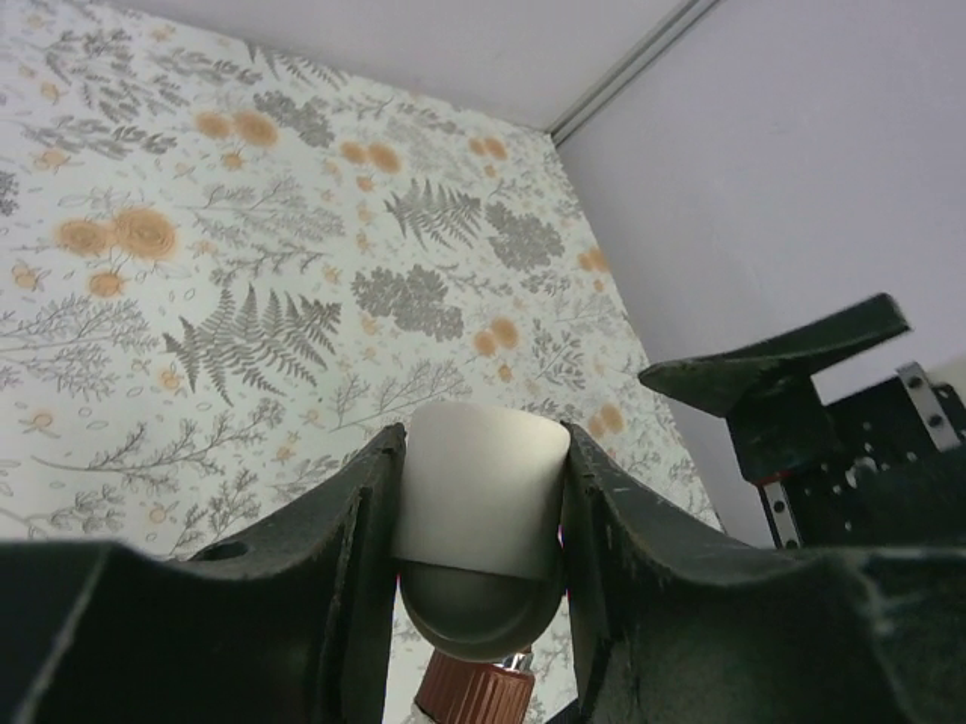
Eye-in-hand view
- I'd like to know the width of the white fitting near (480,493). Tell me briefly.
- The breadth of the white fitting near (480,493) is about 3.4 centimetres.
